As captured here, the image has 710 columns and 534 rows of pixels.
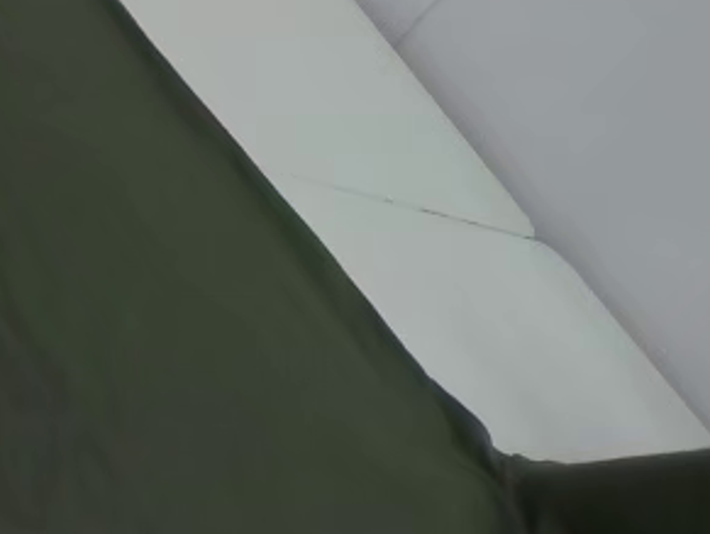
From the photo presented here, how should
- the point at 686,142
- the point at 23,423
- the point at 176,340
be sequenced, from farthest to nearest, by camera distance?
the point at 686,142 > the point at 176,340 > the point at 23,423

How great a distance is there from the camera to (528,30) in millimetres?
1102

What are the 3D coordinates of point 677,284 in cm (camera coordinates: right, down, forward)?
(21.9, 1.1, 102.3)

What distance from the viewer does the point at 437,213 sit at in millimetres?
905

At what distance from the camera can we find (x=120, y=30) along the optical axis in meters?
0.732

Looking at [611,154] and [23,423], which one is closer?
[23,423]

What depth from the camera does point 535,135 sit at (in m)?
1.088

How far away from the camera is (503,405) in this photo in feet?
2.448

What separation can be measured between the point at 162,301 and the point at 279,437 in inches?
2.64

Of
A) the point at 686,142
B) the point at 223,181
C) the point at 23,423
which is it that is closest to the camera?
the point at 23,423

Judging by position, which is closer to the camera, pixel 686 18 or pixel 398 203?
pixel 398 203

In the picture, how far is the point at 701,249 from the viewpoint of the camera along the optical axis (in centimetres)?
101.8

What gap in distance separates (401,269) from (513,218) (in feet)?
0.855

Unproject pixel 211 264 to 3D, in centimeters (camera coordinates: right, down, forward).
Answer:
(-5.9, -0.1, 61.0)

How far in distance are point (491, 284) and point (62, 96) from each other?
1.107 ft

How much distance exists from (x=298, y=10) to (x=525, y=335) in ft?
0.995

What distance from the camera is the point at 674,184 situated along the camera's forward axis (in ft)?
3.387

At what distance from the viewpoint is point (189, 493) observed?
0.477m

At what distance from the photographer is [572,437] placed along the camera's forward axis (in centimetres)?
78.5

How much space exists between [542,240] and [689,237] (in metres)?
0.105

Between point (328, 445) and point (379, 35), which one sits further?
point (379, 35)

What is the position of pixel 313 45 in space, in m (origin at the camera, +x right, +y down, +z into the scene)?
(-0.028, -0.148, 0.981)
